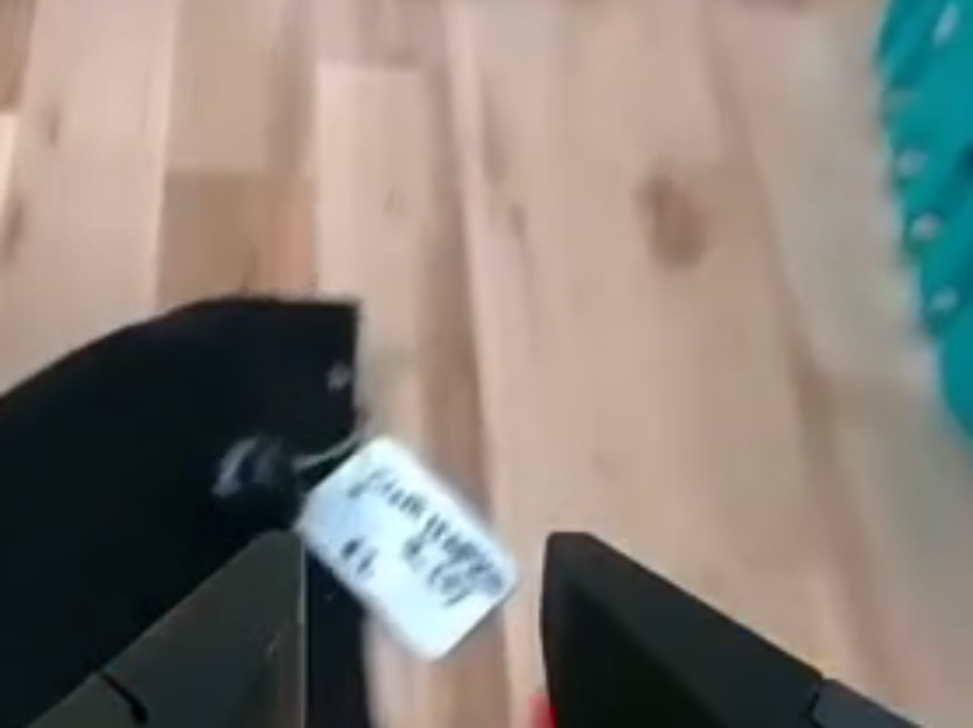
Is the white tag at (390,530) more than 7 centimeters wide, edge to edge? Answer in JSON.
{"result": false}

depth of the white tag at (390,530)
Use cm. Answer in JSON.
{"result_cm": 27.8}

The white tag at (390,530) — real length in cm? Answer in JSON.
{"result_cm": 5.1}

